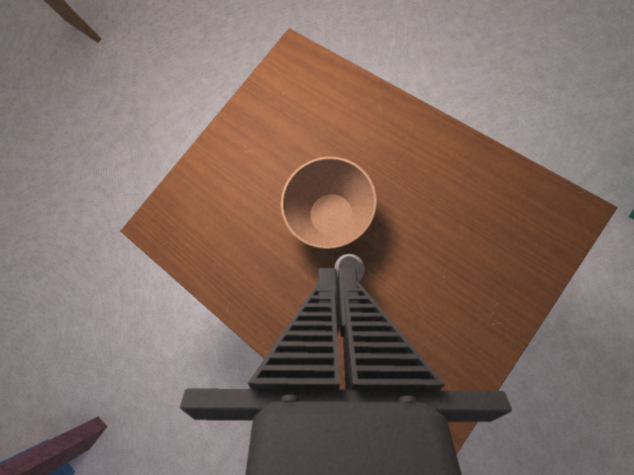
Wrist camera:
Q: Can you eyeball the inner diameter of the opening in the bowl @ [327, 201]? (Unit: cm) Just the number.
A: 15.2
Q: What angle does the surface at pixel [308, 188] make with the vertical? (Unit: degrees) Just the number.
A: 27
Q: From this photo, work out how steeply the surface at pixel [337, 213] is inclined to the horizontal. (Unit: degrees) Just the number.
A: 0
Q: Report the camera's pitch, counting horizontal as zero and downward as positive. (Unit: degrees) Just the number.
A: 77
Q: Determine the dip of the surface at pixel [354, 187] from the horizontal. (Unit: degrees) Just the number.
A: 64
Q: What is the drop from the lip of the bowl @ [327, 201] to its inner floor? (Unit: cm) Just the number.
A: 8.0
